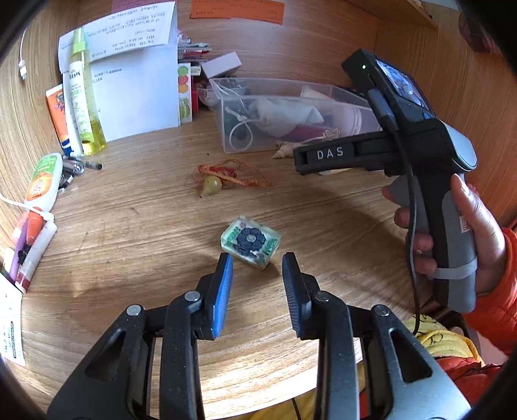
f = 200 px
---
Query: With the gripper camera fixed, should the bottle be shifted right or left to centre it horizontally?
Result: right
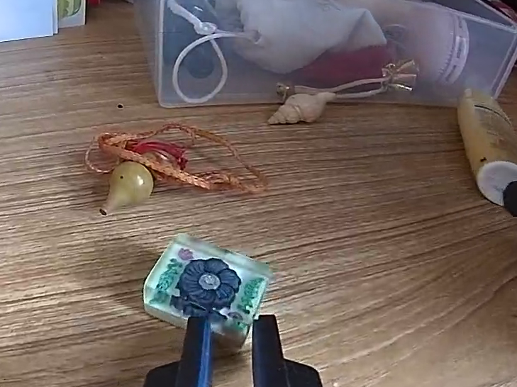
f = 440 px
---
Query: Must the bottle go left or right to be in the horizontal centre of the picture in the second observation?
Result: left
